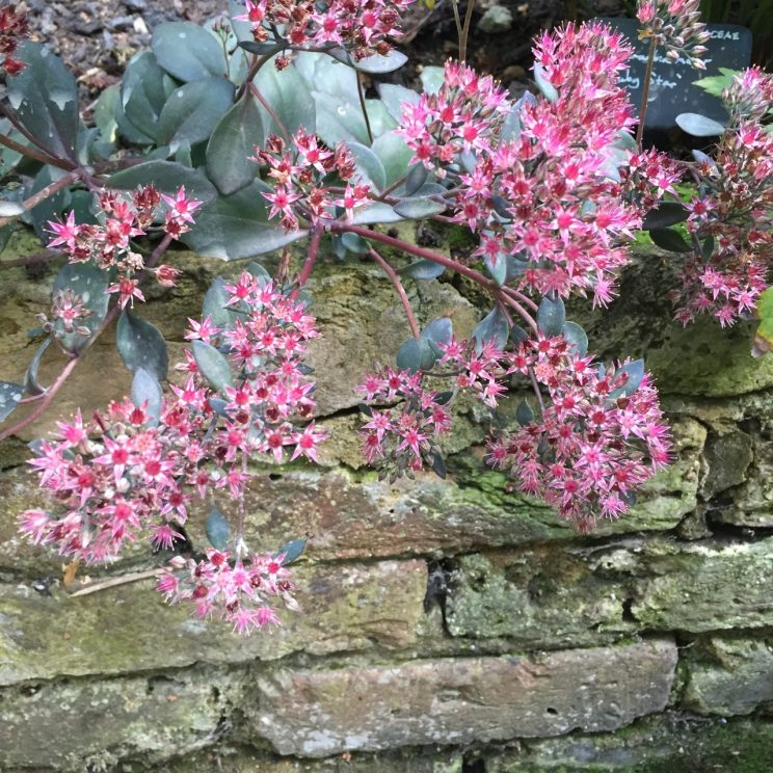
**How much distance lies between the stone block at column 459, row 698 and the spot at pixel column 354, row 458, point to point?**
0.132 meters

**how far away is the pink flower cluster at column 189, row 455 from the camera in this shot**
0.363 meters

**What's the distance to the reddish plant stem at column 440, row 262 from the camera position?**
0.431 meters

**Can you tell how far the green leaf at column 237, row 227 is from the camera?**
0.423 meters

